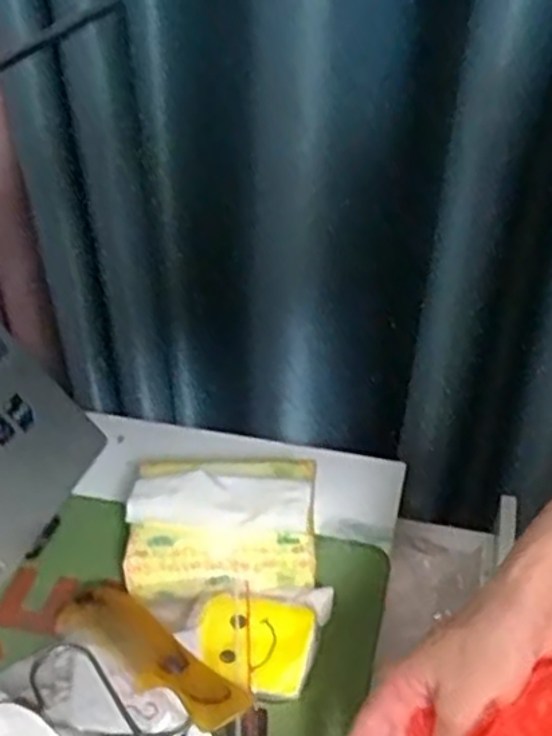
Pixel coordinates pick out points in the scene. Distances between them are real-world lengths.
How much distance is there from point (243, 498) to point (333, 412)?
0.27 meters

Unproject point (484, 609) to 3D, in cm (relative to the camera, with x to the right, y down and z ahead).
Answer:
(9.8, 11.3, 36.7)

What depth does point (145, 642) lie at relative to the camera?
49.2 cm

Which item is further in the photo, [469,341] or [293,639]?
[469,341]

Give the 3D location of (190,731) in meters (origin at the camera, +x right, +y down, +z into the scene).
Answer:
(-0.049, 0.209, 0.458)

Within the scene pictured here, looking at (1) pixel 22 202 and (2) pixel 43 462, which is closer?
(2) pixel 43 462

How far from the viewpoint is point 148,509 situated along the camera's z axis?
1.767ft

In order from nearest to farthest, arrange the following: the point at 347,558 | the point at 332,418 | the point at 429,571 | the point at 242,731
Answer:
the point at 242,731 → the point at 347,558 → the point at 429,571 → the point at 332,418

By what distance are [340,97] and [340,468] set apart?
28.4 cm

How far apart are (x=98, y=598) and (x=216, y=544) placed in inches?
3.31

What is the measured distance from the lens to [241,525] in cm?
52.3

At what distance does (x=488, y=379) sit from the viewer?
70.3 centimetres

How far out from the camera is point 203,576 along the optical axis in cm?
52.1

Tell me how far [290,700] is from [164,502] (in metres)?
0.15

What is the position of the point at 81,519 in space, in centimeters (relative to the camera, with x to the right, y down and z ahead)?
(-13.8, 11.0, 59.4)

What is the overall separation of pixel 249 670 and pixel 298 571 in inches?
2.77

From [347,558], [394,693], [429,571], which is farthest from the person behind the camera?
[429,571]

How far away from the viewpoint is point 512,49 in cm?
54.6

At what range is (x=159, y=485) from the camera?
1.799 feet

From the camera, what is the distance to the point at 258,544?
519mm

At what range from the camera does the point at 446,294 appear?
66.9 cm

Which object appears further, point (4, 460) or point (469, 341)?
point (469, 341)

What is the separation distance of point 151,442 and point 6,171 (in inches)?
9.39
